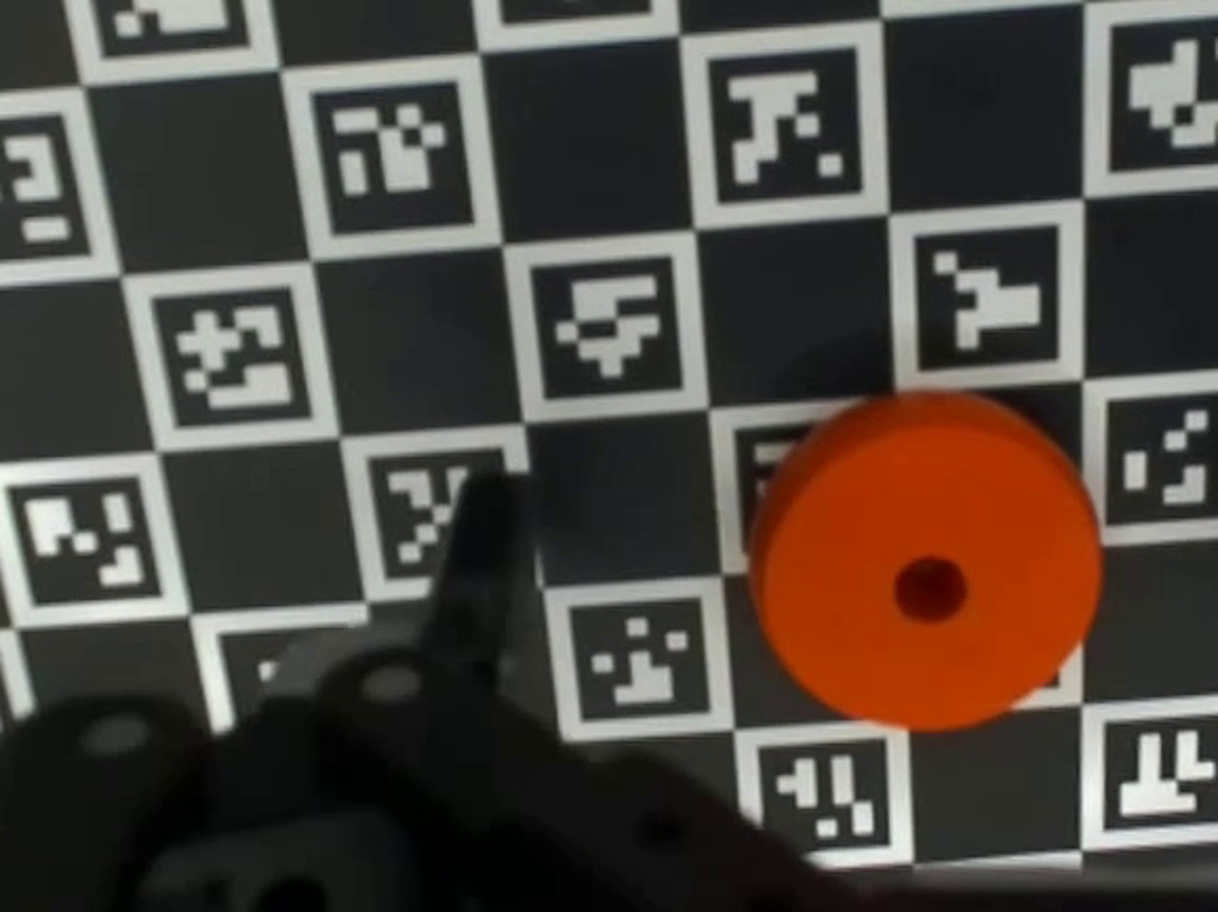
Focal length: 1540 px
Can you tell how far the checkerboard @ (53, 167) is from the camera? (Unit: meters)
In camera coordinates, the checkerboard @ (53, 167) has a depth of 0.158 m.
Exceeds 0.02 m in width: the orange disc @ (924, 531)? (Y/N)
Y
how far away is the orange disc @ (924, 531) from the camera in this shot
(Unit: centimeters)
The distance from the camera to the orange disc @ (924, 531) is 16.0 cm.
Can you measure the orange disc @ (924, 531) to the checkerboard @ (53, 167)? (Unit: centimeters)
The distance of the orange disc @ (924, 531) from the checkerboard @ (53, 167) is about 9.7 cm.
